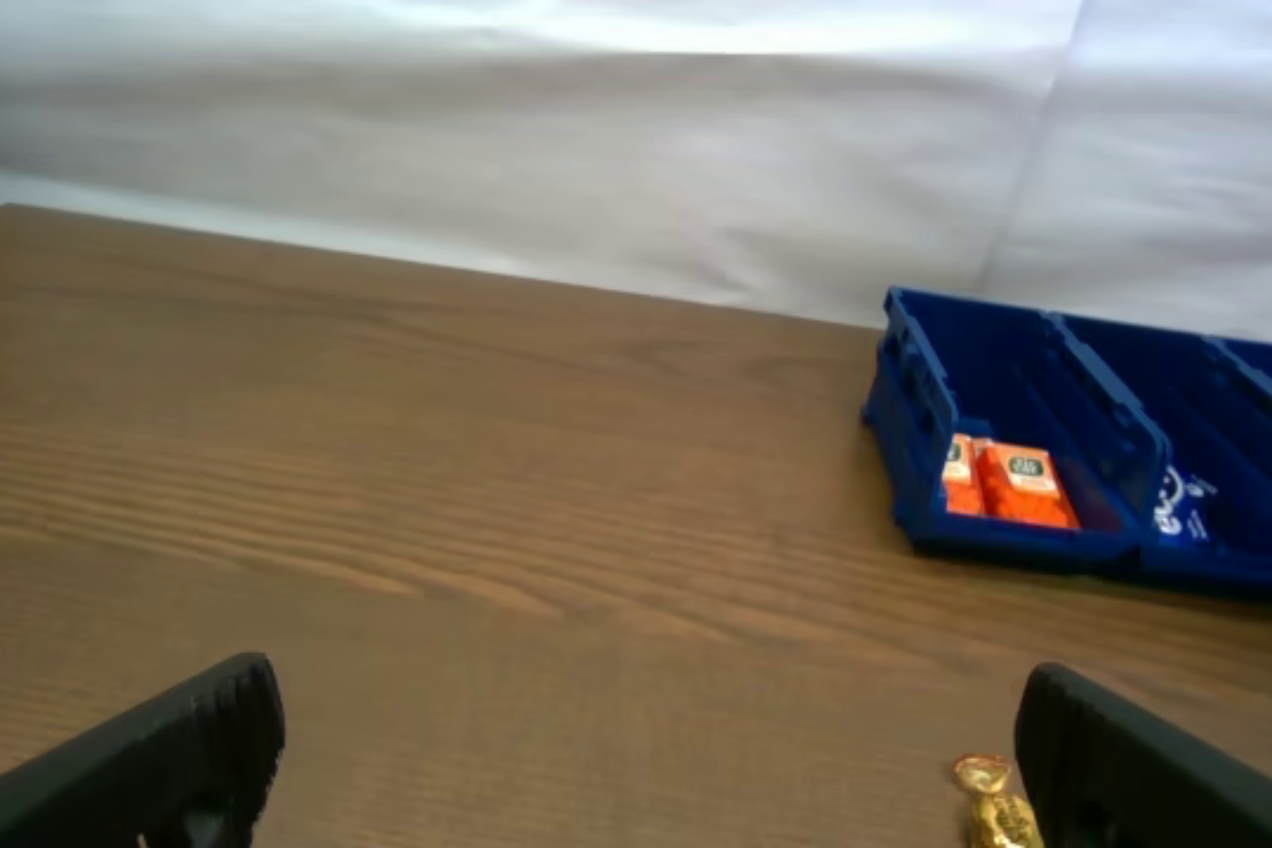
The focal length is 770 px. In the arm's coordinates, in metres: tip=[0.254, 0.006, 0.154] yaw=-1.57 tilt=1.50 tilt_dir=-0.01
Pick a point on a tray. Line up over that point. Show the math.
Tray: pixel (910, 425)
Spot straight below the gripper: below the picture
Gap right in the picture ≈ 0.138 m
Gap up in the picture ≈ 0.280 m
Picture right, in the arm's axes = (cos(yaw), sin(yaw)) = (cos(-1.57), sin(-1.57)) = (0.001, -1.000)
Picture up, in the arm's axes = (-sin(yaw), cos(yaw)) = (1.000, 0.001)
Move = gap right × picture right + gap up × picture up = 0.138 × (0.001, -1.000) + 0.280 × (1.000, 0.001) = (0.280, -0.138) m
New position = tip + move = (0.254, 0.006) + (0.280, -0.138) = (0.534, -0.132) m
Distance to move = √(0.280² + (-0.138)²) = 0.312 m
Lined up before the move (within 0.02 m)? 0.312 ≥ 0.02, so no
